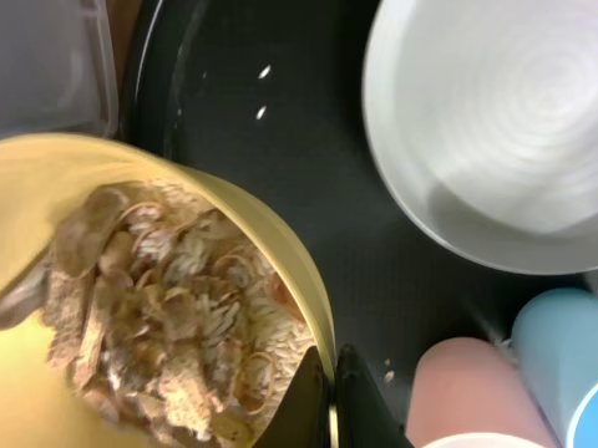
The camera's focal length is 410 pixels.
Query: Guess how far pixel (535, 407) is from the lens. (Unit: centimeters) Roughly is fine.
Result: Roughly 18 cm.
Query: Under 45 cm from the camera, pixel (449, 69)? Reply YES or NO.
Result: YES
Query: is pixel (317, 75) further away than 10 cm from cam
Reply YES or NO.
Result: YES
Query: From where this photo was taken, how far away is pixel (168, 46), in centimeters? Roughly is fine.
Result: Roughly 21 cm from the viewpoint.
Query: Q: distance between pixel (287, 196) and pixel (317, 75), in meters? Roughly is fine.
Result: Estimated: 0.07 m.
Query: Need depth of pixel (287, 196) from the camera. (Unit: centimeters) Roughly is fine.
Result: Looks like 23 cm.
